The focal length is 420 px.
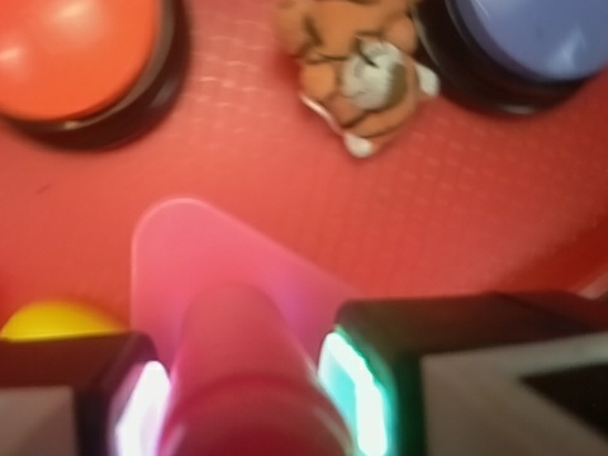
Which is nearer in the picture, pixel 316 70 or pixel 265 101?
pixel 316 70

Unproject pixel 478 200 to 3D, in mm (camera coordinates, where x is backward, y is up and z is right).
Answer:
(-179, 11, 71)

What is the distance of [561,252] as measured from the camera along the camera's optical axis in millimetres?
187

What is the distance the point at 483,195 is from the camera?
179 millimetres

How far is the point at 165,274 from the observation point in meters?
0.162

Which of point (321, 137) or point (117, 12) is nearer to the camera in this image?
point (117, 12)

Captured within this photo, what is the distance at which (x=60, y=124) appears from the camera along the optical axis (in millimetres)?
128

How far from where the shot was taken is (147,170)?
15.7cm

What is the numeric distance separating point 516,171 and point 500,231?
0.083ft

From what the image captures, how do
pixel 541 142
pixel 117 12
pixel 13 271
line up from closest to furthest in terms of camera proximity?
pixel 117 12, pixel 13 271, pixel 541 142

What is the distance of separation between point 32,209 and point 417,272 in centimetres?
15.8

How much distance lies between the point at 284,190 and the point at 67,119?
0.270 ft

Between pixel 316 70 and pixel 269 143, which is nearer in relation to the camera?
pixel 316 70

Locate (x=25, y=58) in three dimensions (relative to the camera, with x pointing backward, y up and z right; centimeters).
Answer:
(-11.6, 5.3, -8.6)

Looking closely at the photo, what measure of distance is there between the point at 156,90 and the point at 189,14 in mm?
37

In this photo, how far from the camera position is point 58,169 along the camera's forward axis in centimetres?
15.2

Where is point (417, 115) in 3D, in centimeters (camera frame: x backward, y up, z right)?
(-17.0, 4.5, 4.5)

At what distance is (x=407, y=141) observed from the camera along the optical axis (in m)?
0.171

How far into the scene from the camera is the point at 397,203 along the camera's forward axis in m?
0.173

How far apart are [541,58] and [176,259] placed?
0.488 feet

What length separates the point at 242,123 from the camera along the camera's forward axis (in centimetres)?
16.0

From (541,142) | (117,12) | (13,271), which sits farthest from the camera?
(541,142)

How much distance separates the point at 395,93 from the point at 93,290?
13.5cm
